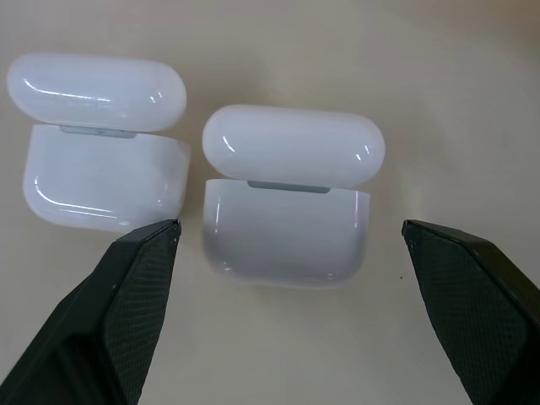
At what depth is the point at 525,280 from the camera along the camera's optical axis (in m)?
0.06

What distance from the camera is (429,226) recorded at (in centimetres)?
8.6

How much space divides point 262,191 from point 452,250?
4.8cm

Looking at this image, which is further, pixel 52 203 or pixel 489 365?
pixel 52 203

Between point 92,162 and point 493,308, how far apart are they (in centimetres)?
10.1

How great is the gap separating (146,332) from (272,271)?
34 mm

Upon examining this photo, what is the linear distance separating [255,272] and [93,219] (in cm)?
4.7

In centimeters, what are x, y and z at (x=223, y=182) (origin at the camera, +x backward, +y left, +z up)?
(-9.1, 1.2, 0.6)

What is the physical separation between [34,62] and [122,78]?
0.02 m

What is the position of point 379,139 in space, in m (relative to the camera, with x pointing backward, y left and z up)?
(-0.084, -0.028, 0.016)

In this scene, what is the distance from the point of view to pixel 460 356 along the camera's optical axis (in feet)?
0.24

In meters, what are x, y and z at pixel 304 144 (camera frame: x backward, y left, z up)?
(-0.080, -0.008, 0.014)

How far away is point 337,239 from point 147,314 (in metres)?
0.05

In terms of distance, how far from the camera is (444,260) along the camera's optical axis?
79 millimetres

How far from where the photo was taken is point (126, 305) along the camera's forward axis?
63 mm

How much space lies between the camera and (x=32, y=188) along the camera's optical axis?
92 millimetres

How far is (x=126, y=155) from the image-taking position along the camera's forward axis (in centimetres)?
9.1

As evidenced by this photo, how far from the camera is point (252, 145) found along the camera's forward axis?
80 millimetres

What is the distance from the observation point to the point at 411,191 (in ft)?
0.35
